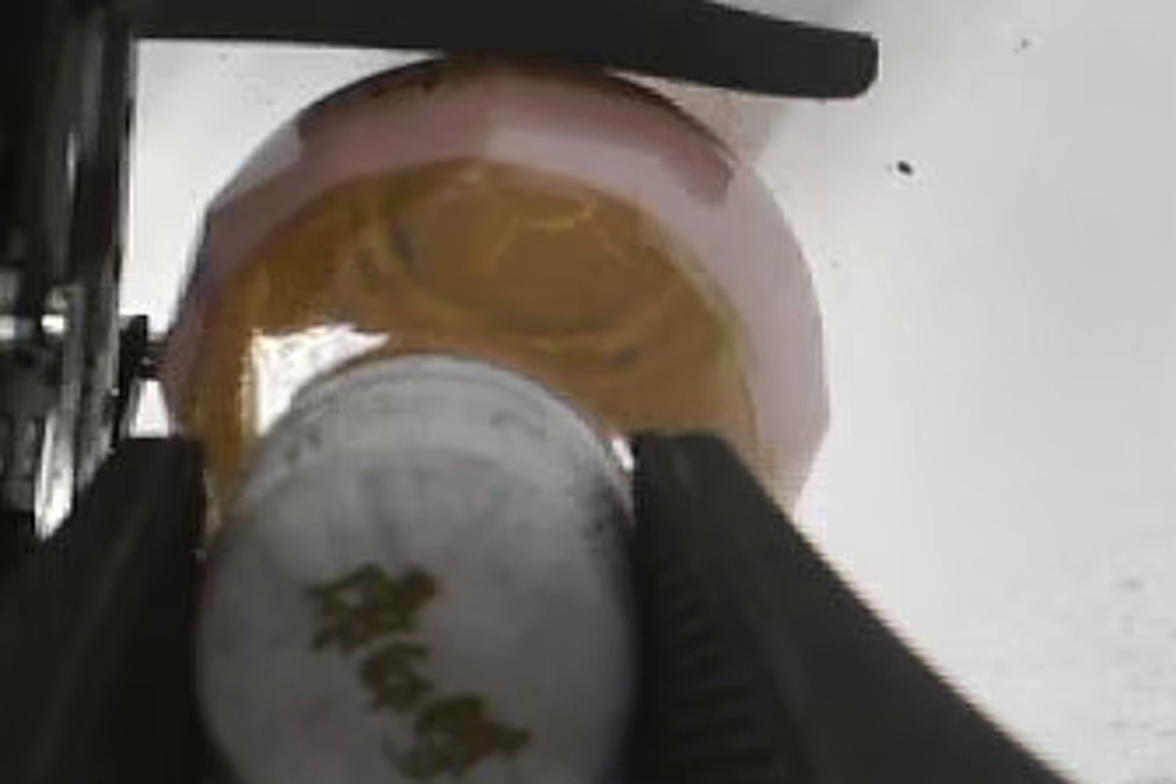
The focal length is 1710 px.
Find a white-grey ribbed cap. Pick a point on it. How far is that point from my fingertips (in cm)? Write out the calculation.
Where the fingertips would meet: pixel (426, 568), depth ~ 12.1 cm
White-grey ribbed cap: pixel (418, 642), depth ~ 10.4 cm
Ahead = object depth - fingertip depth = 10.4 - 12.1 = -1.7 cm
Right of the fingertips ~ 0.0 cm
Down from the fingertips ~ 0.1 cm
Distance = sqrt(ahead**2 + right**2 + down**2) = sqrt((-1.7)**2 + 0.0**2 + 0.1**2) = 1.7 cm
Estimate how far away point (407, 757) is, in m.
0.105
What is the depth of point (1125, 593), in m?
0.321
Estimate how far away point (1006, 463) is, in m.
0.320
